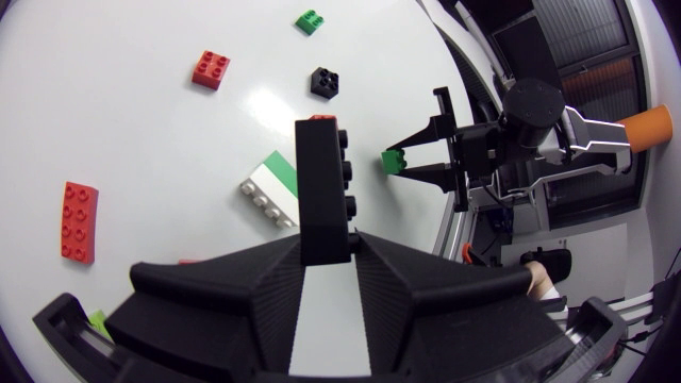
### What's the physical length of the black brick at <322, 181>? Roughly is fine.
~71 millimetres

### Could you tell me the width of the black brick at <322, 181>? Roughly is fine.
~23 millimetres

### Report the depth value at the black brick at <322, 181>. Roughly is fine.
~112 millimetres

